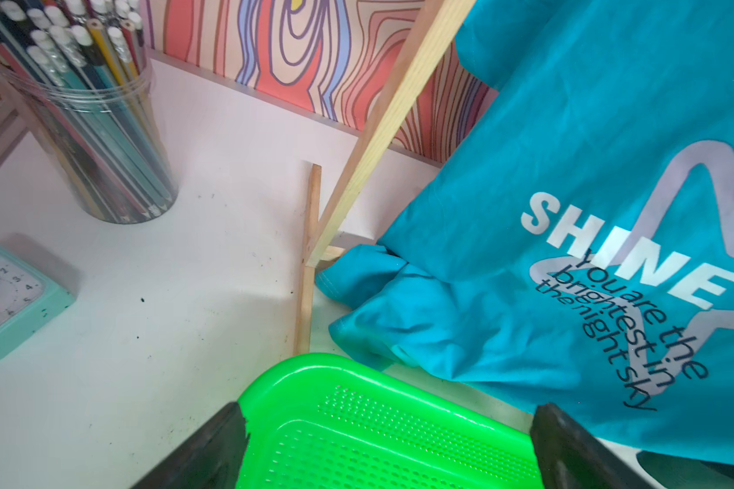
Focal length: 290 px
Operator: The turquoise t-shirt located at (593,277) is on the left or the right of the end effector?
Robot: Right
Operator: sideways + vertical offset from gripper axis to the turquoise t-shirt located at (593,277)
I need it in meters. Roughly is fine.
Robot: Right: 0.17 meters, then down: 0.03 meters
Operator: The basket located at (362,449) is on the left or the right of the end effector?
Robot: Left
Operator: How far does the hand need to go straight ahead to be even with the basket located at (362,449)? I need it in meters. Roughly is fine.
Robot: About 0.12 meters
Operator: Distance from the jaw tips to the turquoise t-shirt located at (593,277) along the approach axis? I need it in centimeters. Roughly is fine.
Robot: About 14 centimeters
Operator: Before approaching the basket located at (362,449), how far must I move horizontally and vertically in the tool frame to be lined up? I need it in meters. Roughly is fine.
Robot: Left: 0.02 meters, then down: 0.21 meters
